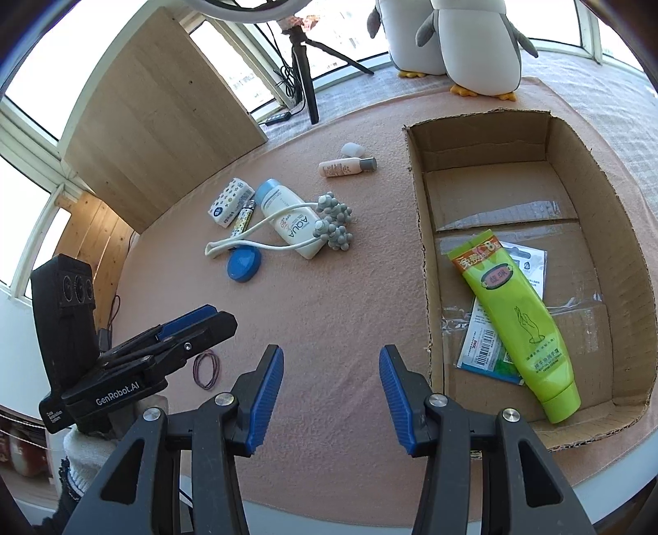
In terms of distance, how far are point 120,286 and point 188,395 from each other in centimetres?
57.5

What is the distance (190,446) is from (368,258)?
211 millimetres

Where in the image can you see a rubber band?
(206, 368)

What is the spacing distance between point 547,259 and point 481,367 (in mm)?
109

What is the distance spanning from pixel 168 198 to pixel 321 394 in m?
0.633

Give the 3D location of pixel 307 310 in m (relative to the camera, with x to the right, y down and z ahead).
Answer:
(-0.022, 0.025, 0.249)

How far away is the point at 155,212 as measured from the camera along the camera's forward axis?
1.910ft

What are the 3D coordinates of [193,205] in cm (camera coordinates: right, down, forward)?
(-30.8, -18.0, 49.1)

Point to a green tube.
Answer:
(514,317)

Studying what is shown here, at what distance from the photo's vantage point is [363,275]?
23.5 centimetres

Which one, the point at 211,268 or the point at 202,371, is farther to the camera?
the point at 211,268

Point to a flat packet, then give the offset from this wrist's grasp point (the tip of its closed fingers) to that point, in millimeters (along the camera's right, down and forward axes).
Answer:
(483, 356), offset (107, 14, 22)

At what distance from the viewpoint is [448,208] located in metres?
0.211

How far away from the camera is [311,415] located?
20.6cm

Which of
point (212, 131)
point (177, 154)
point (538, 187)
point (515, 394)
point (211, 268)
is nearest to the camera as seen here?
point (515, 394)

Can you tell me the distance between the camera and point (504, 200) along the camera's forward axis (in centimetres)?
18.7

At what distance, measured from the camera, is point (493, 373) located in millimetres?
145

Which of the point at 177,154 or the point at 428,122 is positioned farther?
the point at 177,154

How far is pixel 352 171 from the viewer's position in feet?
0.930

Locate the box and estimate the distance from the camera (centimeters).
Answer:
[423,231], 16.2 centimeters

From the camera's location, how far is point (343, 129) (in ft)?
1.120
